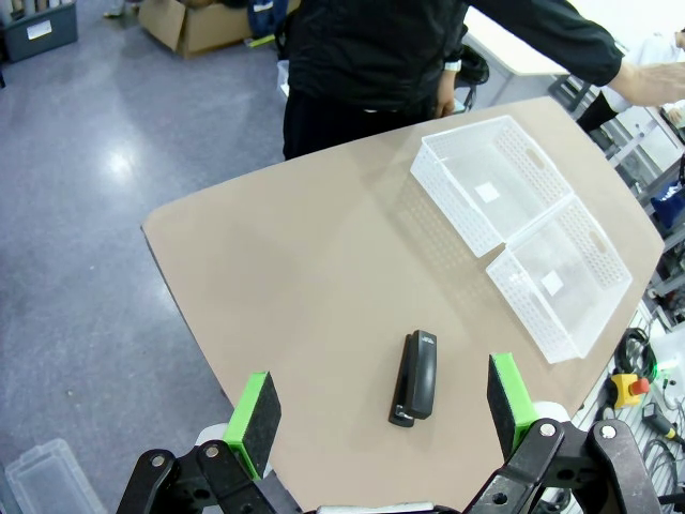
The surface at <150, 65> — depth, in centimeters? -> 181.4
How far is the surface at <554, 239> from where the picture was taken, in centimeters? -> 69.9
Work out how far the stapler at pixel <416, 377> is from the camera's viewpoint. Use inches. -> 17.1
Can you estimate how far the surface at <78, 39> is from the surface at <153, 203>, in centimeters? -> 155.9
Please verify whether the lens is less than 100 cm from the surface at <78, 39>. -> No.
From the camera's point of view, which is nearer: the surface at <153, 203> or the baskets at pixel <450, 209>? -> baskets at pixel <450, 209>
